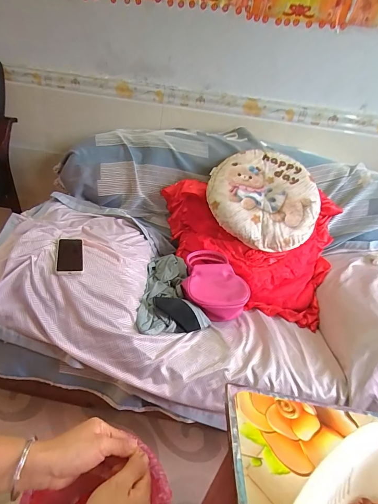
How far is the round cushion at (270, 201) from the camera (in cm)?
101.6
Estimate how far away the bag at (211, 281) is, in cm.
94.2
